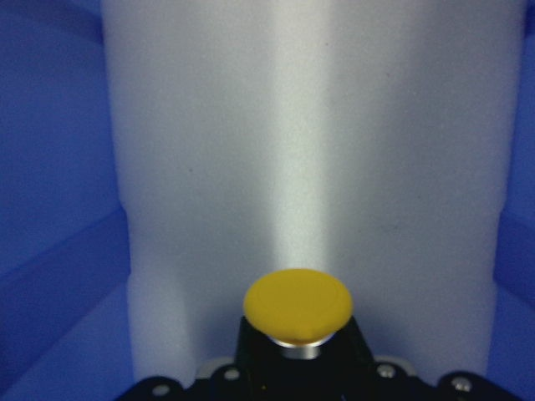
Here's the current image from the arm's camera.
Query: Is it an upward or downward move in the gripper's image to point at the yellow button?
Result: up
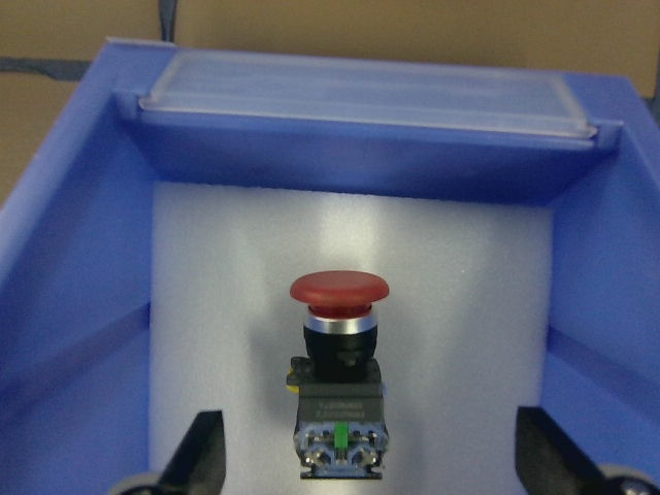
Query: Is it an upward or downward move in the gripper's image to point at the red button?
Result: up
